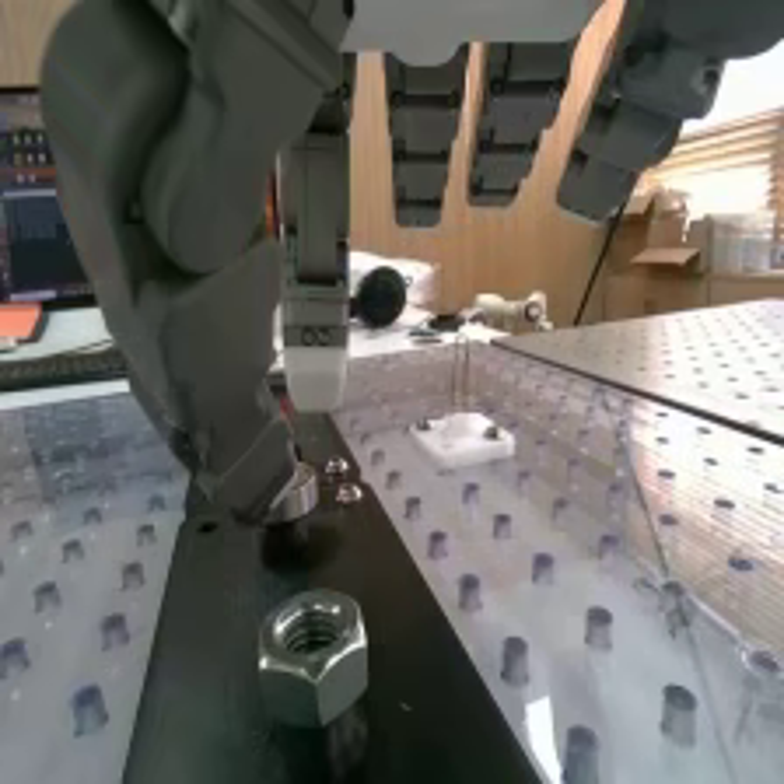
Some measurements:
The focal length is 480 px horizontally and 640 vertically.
Query: Compute the depth of the black strip seen at (411, 638) in camera coordinates. Measure in centimetres. A rough figure will do.
Result: 11cm
Query: Does the hex nut seen at (316, 656) fit in 3cm of space side to side?
Result: Yes
Query: Of the two, the hex nut seen at (316, 656) and the small white block seen at (463, 439), which is closest to the camera?
Result: The hex nut
